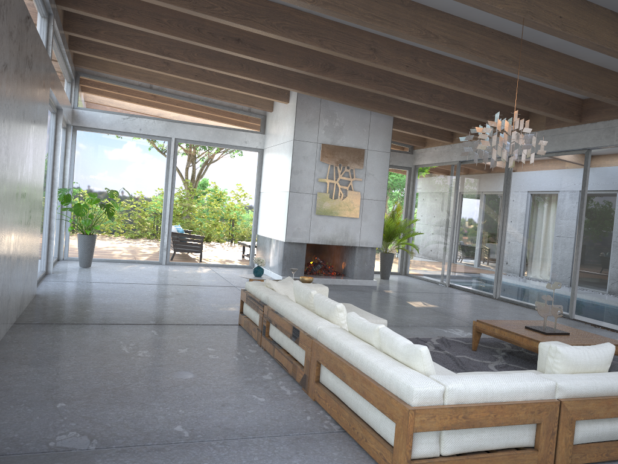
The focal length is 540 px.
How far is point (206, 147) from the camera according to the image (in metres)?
11.6

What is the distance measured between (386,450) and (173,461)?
113 centimetres

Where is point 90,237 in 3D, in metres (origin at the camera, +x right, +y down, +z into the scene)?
(-3.98, 0.09, 9.75)

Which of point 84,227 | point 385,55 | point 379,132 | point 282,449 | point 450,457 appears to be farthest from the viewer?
point 379,132

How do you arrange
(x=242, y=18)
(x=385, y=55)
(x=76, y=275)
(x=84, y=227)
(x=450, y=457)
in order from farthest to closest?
(x=84, y=227) → (x=76, y=275) → (x=385, y=55) → (x=242, y=18) → (x=450, y=457)

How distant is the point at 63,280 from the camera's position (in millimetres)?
8275

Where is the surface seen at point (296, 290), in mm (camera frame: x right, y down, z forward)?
(-116, 548, 5035)

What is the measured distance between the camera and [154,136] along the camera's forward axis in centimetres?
1114

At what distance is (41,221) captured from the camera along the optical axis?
8066mm

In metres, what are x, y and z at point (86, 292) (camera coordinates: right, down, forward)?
(-3.08, 0.83, 7.42)

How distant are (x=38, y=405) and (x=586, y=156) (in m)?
8.36

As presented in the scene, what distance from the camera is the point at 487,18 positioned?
617 cm

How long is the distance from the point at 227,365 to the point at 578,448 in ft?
8.81

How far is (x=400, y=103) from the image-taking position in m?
10.0

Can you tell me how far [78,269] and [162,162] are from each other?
9.62ft

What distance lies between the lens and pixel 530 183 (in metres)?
9.69

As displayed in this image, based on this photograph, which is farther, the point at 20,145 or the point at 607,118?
the point at 607,118

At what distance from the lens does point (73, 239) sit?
424 inches

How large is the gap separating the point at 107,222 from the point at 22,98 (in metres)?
6.25

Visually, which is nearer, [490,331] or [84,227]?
[490,331]

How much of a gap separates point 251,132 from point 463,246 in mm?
5229

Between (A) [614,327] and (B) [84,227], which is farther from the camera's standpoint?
(B) [84,227]

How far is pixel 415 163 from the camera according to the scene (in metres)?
13.2
